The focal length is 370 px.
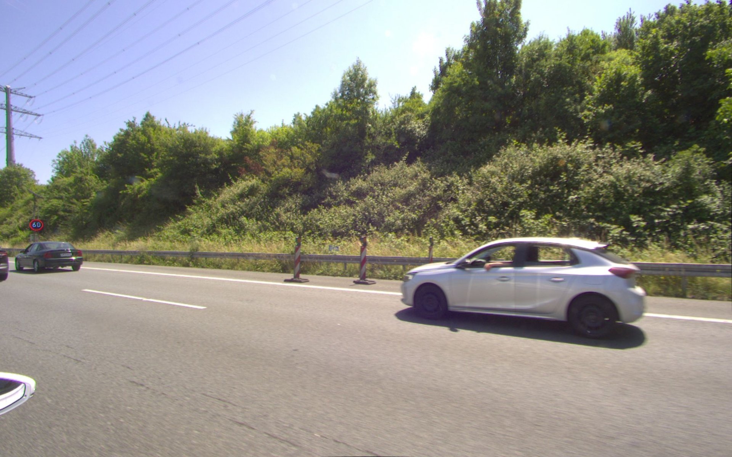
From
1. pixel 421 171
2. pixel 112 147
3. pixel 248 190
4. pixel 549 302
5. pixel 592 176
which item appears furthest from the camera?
pixel 112 147

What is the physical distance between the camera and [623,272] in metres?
5.32

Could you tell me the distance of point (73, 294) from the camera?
10.1m

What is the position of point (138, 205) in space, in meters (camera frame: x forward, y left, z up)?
(35.88, 21.88, 2.81)

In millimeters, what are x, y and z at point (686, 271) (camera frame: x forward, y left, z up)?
(9435, -8073, -872)

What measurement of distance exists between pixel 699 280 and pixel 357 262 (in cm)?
1030

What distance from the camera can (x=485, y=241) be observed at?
14.9 metres

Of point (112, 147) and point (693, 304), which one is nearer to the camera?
point (693, 304)

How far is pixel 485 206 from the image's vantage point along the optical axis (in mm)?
15876

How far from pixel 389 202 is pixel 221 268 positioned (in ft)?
30.8

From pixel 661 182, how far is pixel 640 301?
10.1 m

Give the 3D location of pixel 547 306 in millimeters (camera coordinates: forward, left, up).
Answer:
(5792, -2805, -1058)

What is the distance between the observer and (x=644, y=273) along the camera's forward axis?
519 centimetres

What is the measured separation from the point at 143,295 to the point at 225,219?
16985mm

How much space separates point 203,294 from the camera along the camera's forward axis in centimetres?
1005

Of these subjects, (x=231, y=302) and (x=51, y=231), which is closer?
(x=231, y=302)

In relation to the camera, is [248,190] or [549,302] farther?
[248,190]

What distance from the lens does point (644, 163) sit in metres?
15.1

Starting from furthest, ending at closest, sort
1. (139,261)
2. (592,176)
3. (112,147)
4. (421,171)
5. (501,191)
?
(112,147), (139,261), (421,171), (501,191), (592,176)

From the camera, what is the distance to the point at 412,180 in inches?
860

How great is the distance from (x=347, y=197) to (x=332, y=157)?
510 cm

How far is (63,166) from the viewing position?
53.5m

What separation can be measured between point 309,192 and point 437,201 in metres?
10.2
